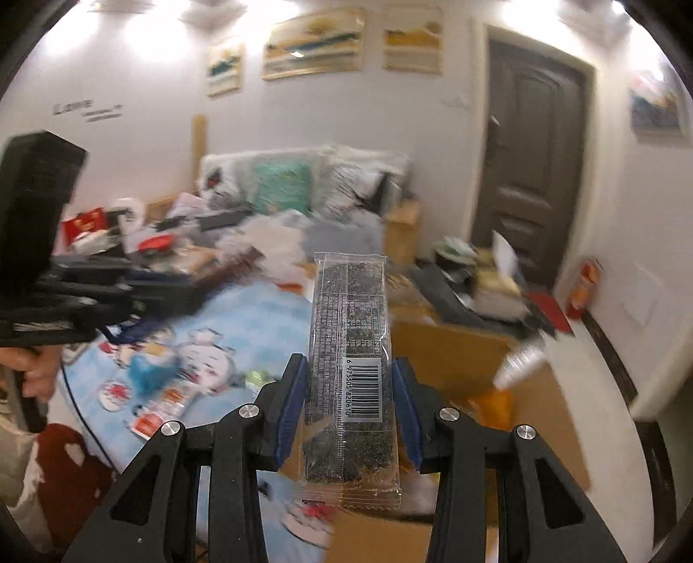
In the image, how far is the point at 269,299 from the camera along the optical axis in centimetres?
60.4

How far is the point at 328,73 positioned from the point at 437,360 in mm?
2062

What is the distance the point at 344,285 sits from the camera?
0.15 metres

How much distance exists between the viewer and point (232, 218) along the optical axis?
1.65 m

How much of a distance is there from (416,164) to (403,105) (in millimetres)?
435

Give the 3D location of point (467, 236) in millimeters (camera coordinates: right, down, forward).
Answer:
(861, -415, 1713)

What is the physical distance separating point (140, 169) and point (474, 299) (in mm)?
2363

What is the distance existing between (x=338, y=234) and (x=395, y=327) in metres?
1.26

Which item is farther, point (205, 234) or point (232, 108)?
point (232, 108)

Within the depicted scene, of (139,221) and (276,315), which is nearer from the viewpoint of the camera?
(276,315)

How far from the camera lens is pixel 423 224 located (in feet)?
5.78

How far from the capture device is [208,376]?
0.38m

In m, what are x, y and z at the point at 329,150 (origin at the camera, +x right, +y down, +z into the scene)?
(-0.107, -0.990, 1.635)

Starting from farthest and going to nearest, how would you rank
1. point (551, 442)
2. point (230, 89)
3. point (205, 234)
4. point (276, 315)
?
1. point (230, 89)
2. point (205, 234)
3. point (276, 315)
4. point (551, 442)

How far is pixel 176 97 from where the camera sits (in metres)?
1.49

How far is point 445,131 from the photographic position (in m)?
1.43

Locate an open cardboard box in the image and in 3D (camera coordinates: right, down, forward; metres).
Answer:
(455, 347), at (0.104, 0.049, 0.234)

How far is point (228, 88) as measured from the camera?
1.65 metres
